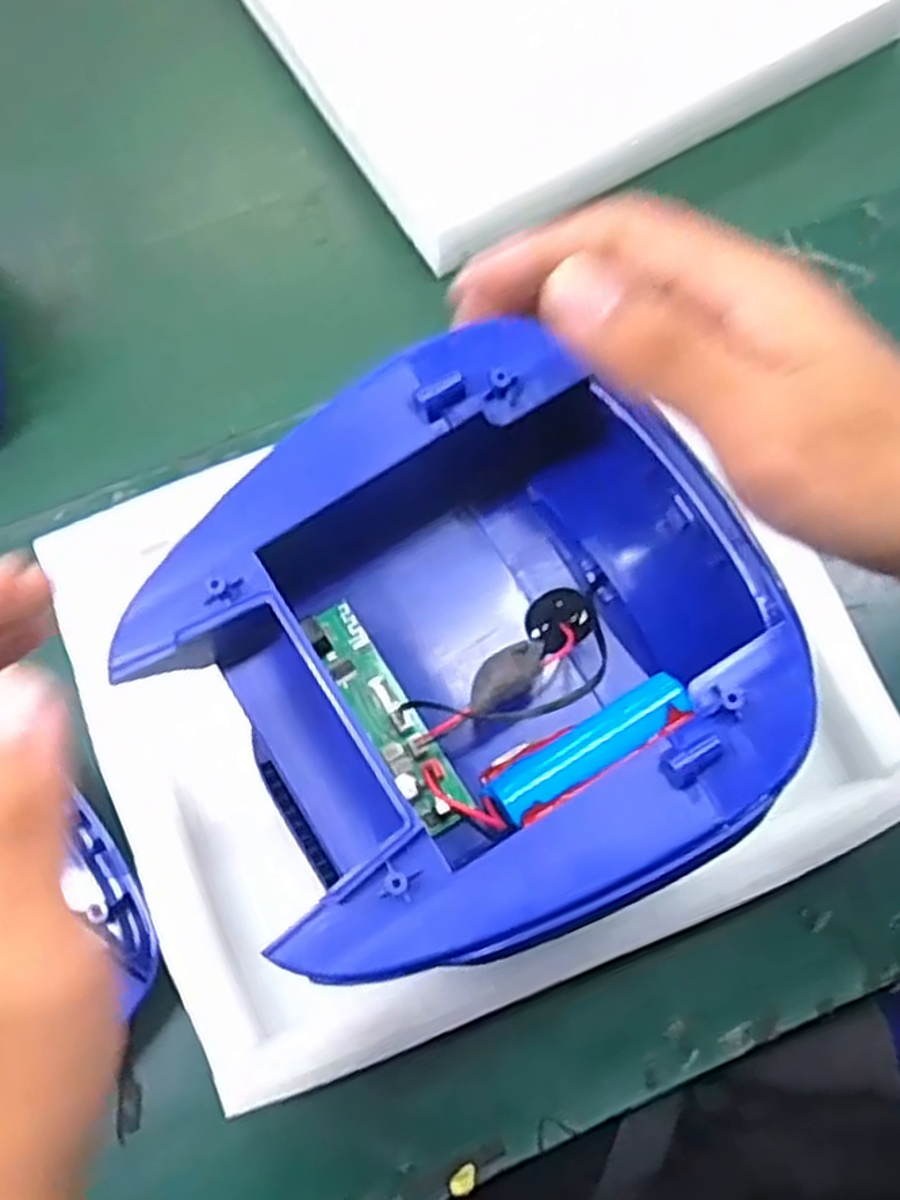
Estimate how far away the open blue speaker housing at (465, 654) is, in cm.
28.8
